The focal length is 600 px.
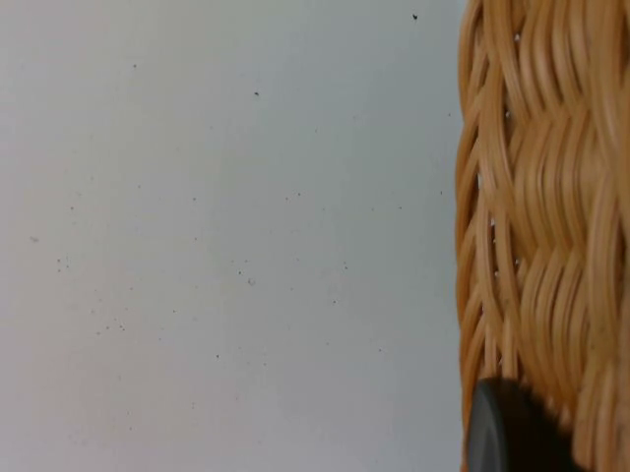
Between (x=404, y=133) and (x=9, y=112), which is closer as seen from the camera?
(x=9, y=112)

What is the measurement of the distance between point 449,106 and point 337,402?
0.153 metres

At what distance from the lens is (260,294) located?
25.8cm

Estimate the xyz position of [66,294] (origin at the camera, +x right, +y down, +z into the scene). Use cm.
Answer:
(-9.4, 1.8, 22.8)

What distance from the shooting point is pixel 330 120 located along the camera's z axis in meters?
0.272

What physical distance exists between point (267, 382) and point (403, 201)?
0.344ft

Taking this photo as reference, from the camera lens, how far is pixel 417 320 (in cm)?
28.8

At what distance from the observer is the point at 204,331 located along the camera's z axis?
0.817 ft

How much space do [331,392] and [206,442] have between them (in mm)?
58

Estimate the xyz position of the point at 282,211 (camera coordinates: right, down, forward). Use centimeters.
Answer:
(-1.6, -1.5, 26.2)

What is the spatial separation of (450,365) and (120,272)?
160mm

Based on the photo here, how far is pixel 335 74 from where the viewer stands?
27.3 cm

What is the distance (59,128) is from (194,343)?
0.098 metres

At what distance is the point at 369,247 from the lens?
27.9 centimetres

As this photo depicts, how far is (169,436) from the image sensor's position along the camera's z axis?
0.243 m

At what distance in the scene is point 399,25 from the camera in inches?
11.32

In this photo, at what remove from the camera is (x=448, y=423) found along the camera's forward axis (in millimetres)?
293

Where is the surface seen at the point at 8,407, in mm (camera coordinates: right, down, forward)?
(-111, 58, 219)

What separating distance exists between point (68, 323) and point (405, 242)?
5.90 inches

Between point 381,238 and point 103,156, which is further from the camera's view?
point 381,238
